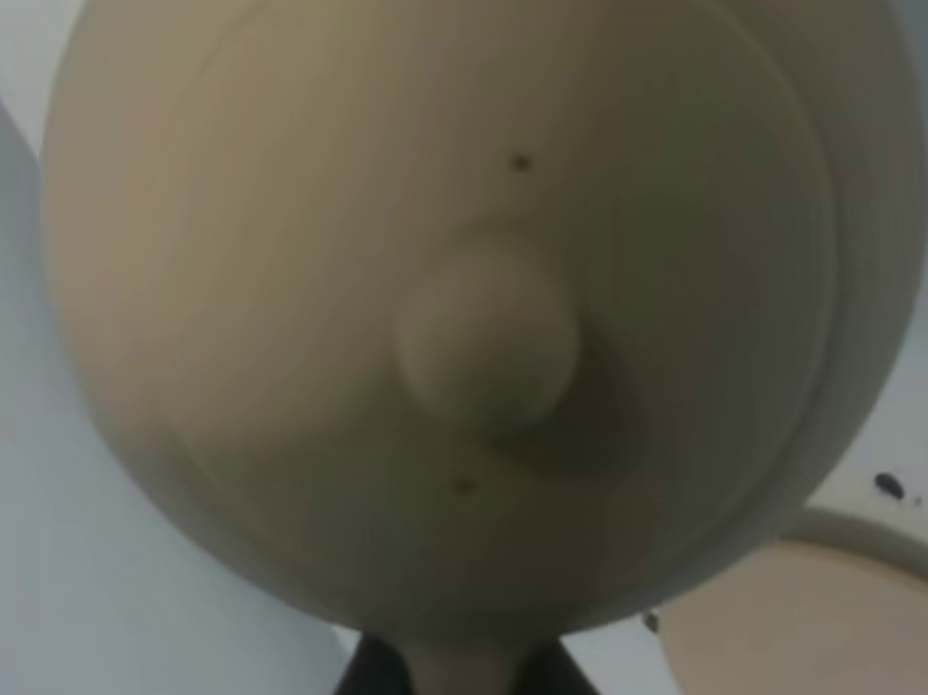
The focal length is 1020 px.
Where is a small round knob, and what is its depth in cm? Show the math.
Location: (489, 335)
Endpoints: (417, 400), (560, 287)
Apparent size = √((560 - 417)² + (400 - 287)²) = 182 px
Actual size ≈ 1.5 cm
Distance from the camera = focal length · actual size / apparent size = 1020 · 1.5 / 182 = 8.4 cm
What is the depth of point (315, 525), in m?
0.095
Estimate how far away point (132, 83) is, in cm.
8.3
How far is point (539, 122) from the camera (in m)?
0.079
